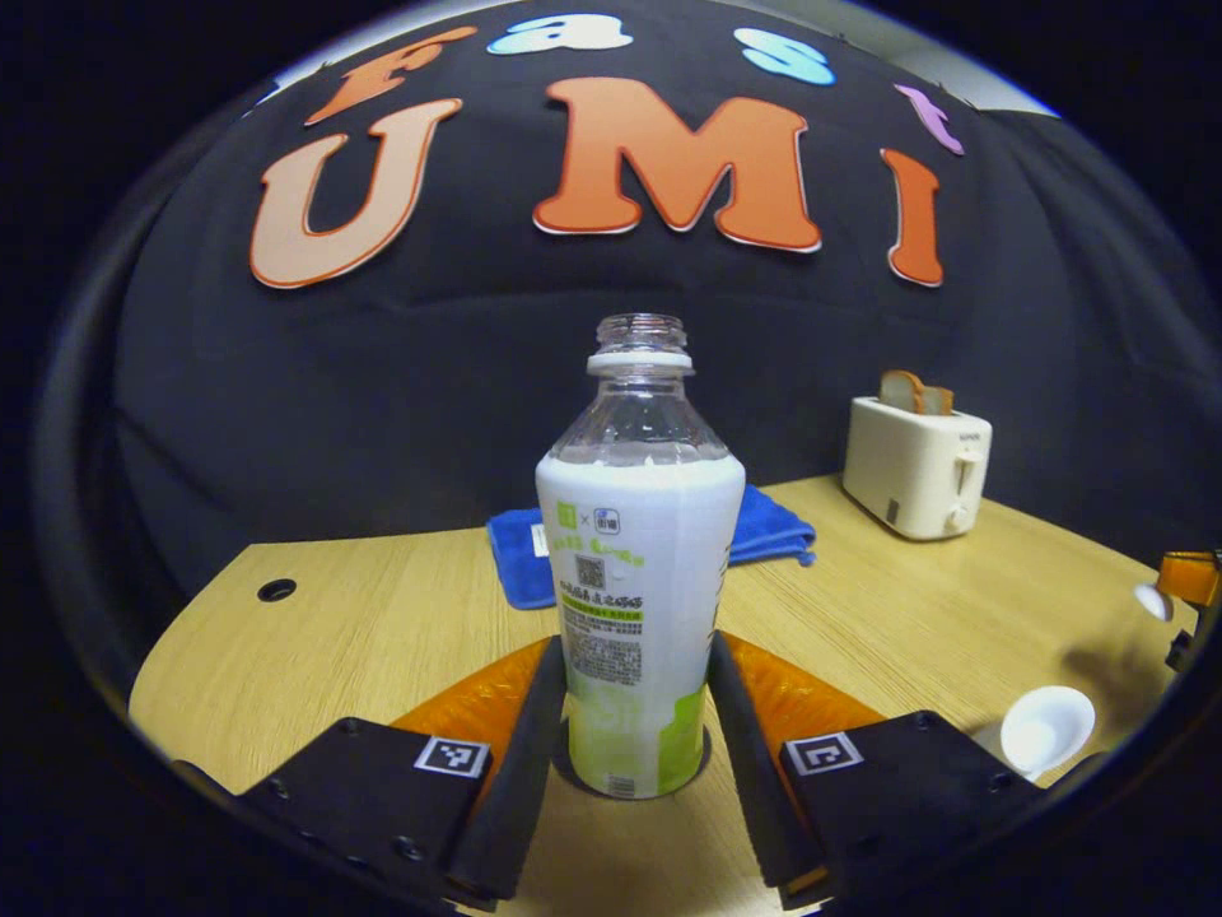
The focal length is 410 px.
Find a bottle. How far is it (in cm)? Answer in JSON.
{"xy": [642, 479], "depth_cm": 9.1}
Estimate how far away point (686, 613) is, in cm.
10.4
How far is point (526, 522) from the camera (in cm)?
41.6
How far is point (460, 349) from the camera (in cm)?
37.8
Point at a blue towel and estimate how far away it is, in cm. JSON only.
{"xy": [772, 533], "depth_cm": 35.3}
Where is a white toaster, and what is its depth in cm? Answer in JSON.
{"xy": [919, 454], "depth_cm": 32.9}
